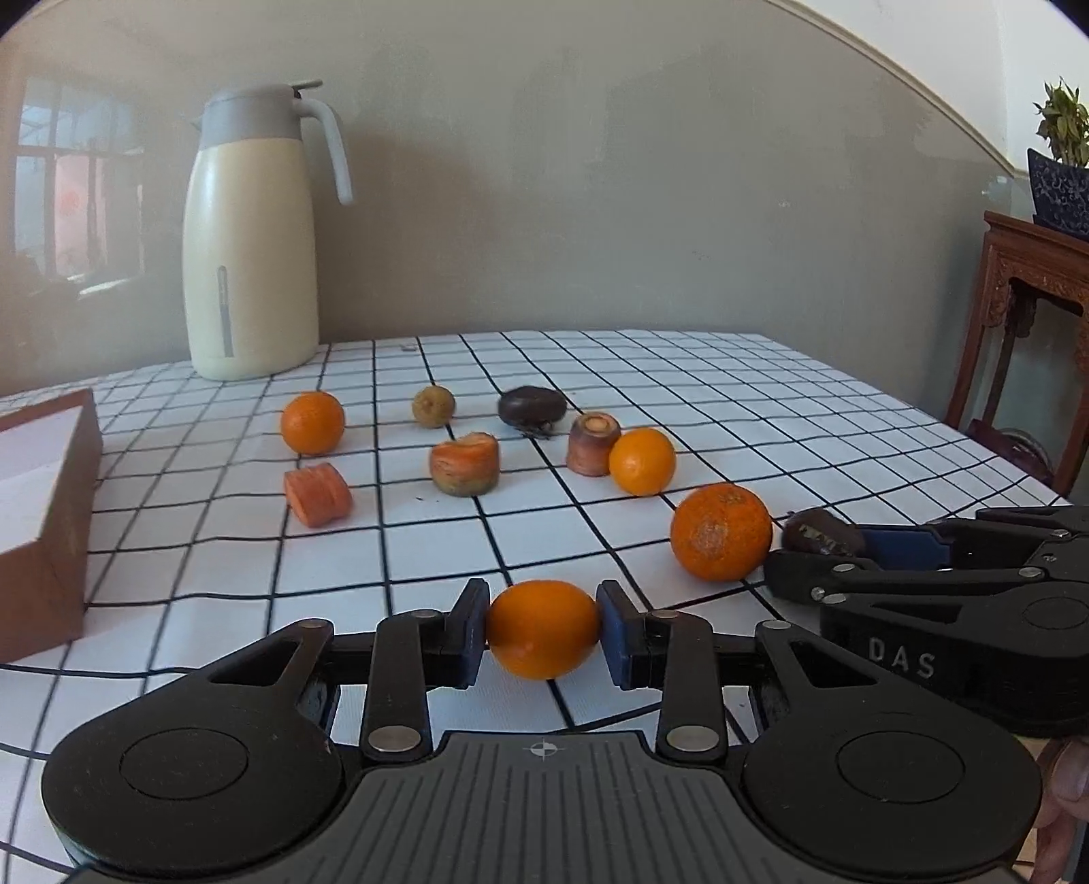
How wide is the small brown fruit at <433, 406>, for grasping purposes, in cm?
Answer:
Just about 2.8 cm.
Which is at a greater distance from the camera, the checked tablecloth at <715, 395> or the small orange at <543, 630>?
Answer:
That would be the checked tablecloth.
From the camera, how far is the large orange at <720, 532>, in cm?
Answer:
I'd say 18.8 cm.
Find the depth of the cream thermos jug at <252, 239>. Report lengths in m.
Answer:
I'd say 0.348 m.
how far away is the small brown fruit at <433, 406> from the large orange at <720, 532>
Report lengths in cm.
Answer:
The distance is about 19.8 cm.
